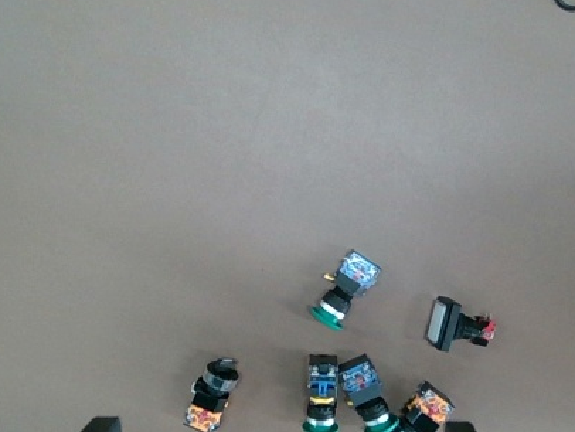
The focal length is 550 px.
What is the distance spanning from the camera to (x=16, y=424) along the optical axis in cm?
59.4

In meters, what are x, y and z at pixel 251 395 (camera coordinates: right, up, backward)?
(-0.038, -0.191, -0.578)

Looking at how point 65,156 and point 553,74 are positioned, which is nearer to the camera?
point 553,74

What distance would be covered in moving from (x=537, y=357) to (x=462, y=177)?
0.681 ft

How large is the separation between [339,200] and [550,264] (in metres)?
0.230

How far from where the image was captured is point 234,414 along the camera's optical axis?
58.0 centimetres

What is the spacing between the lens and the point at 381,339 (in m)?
0.565

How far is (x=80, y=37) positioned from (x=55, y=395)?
1.219 ft

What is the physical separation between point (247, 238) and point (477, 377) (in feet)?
0.932

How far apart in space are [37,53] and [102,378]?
0.339 m

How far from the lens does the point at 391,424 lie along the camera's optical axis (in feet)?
1.779

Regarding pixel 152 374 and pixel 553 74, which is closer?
pixel 553 74

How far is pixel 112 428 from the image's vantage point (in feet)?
0.474

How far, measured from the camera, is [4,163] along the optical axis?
577mm

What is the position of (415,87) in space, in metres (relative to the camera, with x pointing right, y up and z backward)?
(0.129, 0.129, -0.547)

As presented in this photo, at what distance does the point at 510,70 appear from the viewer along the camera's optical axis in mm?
540

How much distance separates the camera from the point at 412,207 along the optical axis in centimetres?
55.5

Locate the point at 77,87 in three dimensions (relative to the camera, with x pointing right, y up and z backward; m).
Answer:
(-0.210, 0.129, -0.567)

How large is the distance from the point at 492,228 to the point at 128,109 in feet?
1.276

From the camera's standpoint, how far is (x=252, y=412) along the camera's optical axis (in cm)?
57.9
